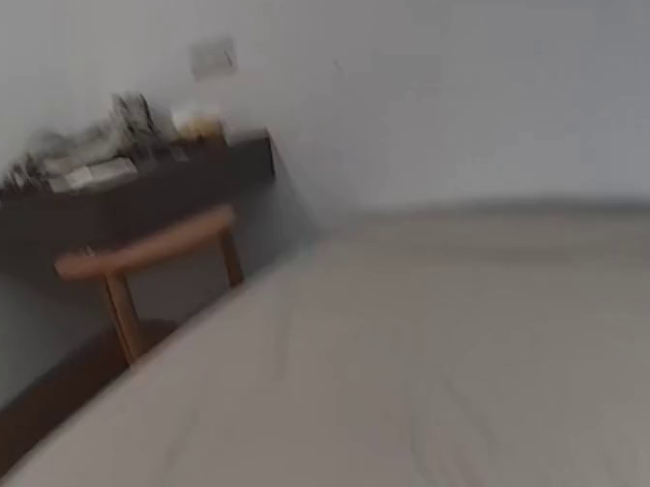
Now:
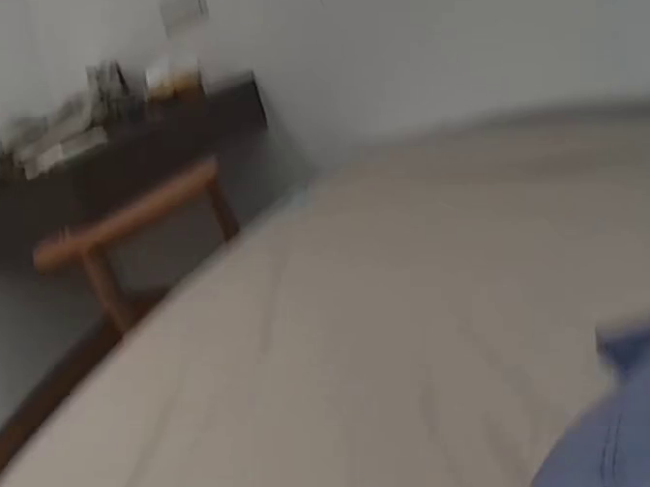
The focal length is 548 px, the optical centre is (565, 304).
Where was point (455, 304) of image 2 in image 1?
[439, 359]
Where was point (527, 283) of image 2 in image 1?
[499, 348]
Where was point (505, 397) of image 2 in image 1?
[476, 430]
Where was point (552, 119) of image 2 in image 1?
[532, 210]
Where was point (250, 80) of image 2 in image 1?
[264, 137]
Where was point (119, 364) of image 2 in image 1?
[142, 374]
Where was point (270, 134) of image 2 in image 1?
[278, 193]
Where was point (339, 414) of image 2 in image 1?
[345, 431]
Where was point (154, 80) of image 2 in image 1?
[179, 122]
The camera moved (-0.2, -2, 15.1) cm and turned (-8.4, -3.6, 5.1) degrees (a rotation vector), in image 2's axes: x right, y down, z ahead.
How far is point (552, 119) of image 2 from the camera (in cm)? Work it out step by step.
In image 1: (532, 210)
Lens distortion: too large to triangulate
Estimated depth ≈ 115.3 cm
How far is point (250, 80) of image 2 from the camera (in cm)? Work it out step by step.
In image 1: (264, 137)
Lens distortion: too large to triangulate
Estimated depth ≈ 118.8 cm
